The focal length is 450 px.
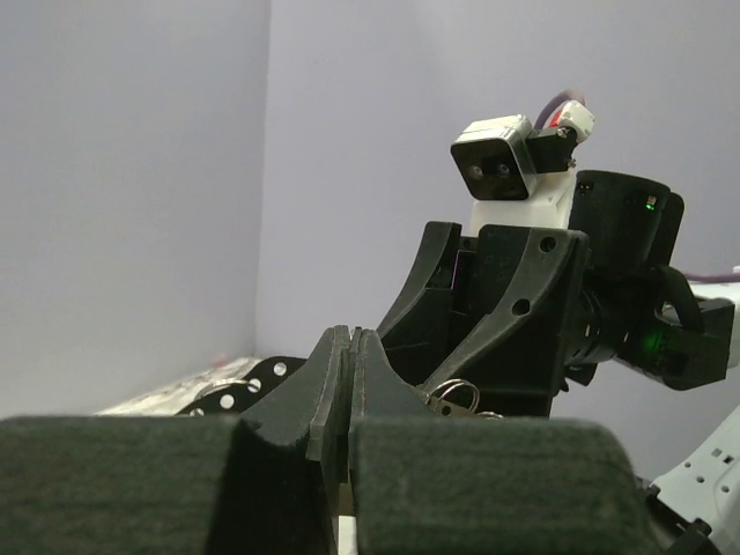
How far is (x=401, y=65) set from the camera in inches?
30.34

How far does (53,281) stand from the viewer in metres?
0.647

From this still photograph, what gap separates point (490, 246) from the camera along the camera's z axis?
0.246 meters

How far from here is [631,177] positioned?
27.0 centimetres

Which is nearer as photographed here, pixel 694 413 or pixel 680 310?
pixel 680 310

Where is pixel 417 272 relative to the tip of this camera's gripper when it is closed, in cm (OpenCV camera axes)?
(3.1, -2.5, 10.5)

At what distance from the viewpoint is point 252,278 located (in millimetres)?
1002

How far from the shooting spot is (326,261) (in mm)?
922

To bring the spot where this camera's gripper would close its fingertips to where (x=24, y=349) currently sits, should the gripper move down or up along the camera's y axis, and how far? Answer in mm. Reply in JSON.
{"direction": "down", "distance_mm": 75}

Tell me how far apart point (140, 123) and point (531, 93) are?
0.608m

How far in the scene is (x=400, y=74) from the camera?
77.6cm

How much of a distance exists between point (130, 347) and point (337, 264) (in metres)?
0.401

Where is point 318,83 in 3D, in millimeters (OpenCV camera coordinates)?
(-105, -379, 857)

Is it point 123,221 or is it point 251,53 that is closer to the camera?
point 123,221

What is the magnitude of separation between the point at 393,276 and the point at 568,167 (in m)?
0.626

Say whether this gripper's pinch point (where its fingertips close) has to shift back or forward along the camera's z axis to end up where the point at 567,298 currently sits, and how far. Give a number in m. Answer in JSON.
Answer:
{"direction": "forward", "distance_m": 0.056}

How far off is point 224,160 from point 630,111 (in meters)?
0.688

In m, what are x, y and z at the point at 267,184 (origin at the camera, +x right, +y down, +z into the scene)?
(-0.226, -0.209, 0.962)

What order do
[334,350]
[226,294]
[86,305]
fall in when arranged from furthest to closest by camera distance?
1. [226,294]
2. [86,305]
3. [334,350]

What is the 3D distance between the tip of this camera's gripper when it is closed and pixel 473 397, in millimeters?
80

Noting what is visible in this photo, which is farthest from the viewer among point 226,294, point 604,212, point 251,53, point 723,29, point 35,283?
point 226,294

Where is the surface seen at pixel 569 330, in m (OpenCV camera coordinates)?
(0.091, 0.022, 0.209)

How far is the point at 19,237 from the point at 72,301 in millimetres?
118

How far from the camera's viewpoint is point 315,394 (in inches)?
3.54

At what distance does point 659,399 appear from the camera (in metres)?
0.671

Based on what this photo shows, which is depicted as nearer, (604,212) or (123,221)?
(604,212)

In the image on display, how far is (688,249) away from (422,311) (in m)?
0.560
